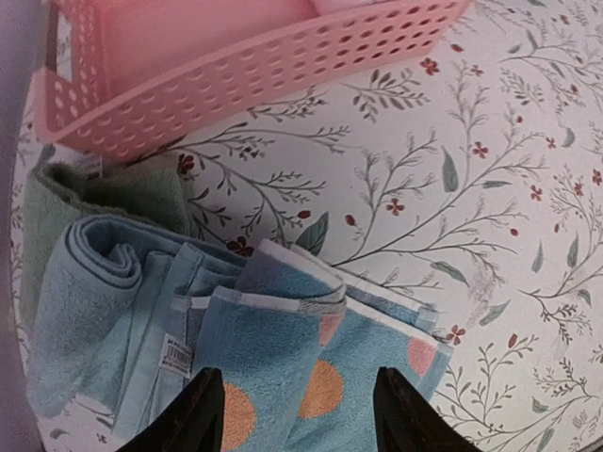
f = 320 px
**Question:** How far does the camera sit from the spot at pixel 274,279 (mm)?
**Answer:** I'd say 155mm.

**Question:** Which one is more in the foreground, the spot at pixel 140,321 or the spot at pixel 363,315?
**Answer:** I'd say the spot at pixel 140,321.

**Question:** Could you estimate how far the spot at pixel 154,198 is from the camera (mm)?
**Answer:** I'd say 195mm.

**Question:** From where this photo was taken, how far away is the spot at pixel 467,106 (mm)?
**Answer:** That's 223mm.

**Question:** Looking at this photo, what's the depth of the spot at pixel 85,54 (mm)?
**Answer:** Depth: 202mm.

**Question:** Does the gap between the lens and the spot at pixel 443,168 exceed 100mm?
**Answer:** Yep.

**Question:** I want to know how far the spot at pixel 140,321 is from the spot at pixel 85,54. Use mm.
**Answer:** Straight line: 219mm.

